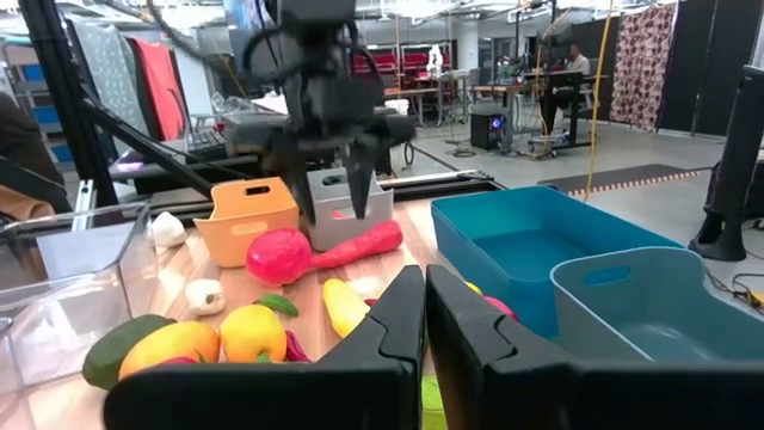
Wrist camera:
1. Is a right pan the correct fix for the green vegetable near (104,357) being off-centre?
No
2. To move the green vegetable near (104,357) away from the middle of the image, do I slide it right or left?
Left
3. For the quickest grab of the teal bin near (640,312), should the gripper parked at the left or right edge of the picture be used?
Right
